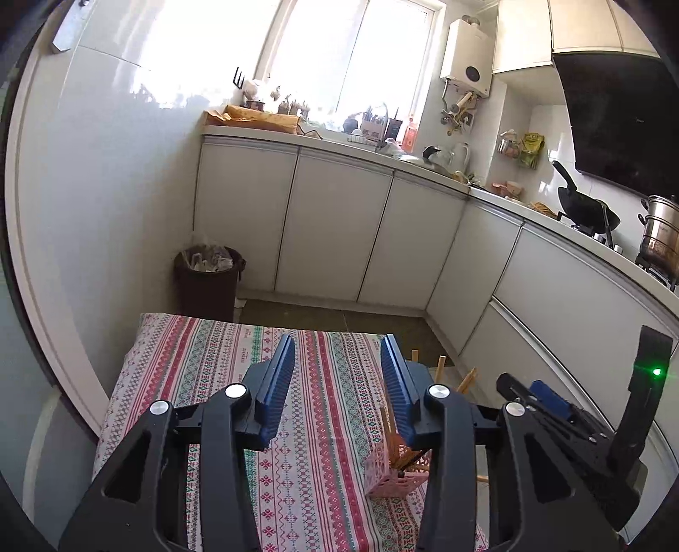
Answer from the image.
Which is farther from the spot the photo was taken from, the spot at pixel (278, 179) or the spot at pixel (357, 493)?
the spot at pixel (278, 179)
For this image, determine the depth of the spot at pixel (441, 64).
47.1 inches
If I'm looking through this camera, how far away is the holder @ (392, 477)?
10.1 inches
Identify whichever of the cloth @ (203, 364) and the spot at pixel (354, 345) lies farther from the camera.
the spot at pixel (354, 345)
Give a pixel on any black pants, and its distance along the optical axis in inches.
black pants not found
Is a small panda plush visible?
no
